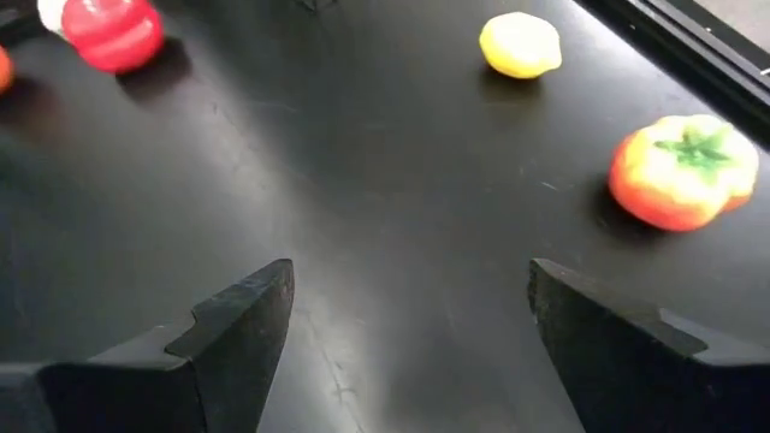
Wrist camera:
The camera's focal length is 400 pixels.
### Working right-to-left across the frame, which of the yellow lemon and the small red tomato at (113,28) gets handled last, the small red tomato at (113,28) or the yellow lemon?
the small red tomato

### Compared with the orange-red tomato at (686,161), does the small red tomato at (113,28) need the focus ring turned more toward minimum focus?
no

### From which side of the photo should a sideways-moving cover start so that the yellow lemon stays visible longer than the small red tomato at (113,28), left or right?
left

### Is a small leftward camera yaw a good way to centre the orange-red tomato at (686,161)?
no

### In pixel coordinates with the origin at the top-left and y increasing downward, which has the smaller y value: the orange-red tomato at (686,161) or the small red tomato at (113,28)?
the small red tomato

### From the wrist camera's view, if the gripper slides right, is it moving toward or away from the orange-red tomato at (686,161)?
toward

